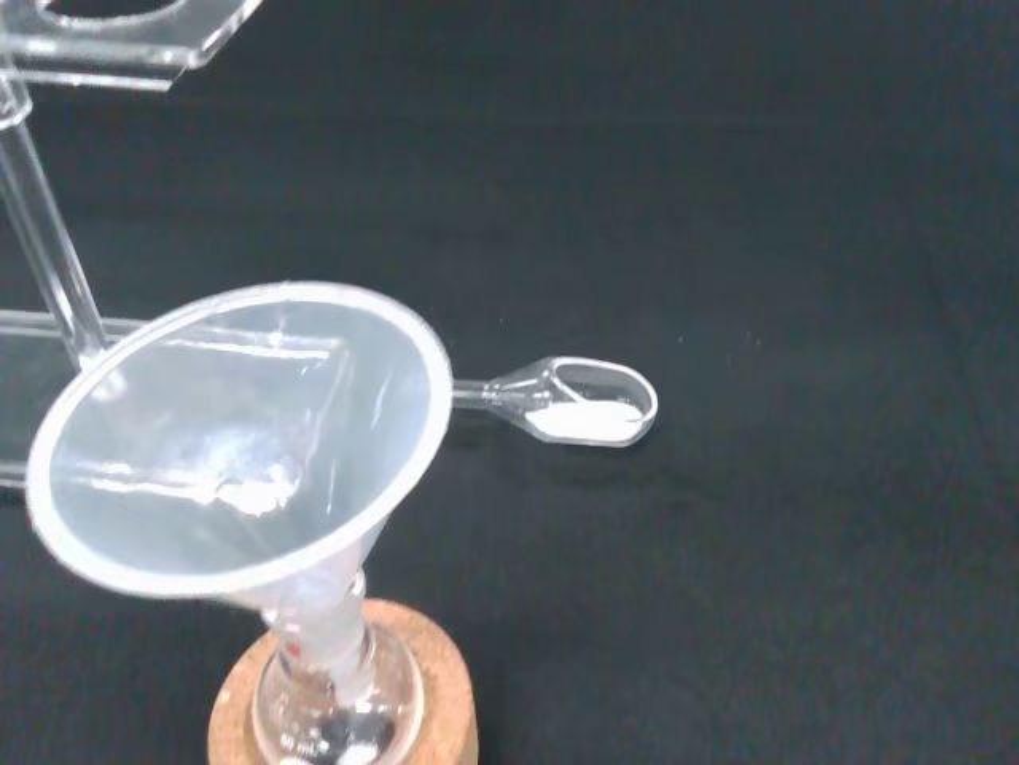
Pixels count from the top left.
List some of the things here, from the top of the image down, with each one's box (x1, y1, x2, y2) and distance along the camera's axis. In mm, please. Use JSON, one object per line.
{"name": "clear acrylic stand", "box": [0, 0, 261, 488], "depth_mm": 277}
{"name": "white powder", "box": [527, 402, 645, 445], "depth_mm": 407}

